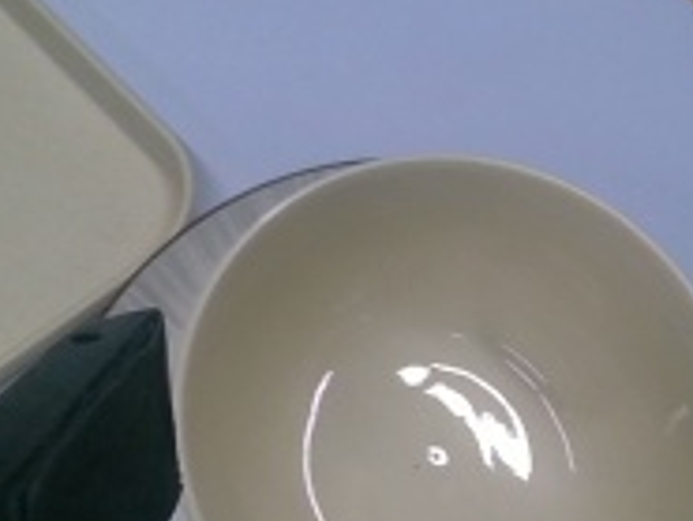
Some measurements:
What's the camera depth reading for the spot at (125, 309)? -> 0.222m.
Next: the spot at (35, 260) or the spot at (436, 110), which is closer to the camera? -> The spot at (35, 260).
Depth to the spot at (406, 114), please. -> 0.294m.
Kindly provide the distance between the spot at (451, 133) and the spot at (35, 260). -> 0.144m.
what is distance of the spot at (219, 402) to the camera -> 0.181m.
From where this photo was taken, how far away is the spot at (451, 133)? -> 0.291m.
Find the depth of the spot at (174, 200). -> 0.265m.
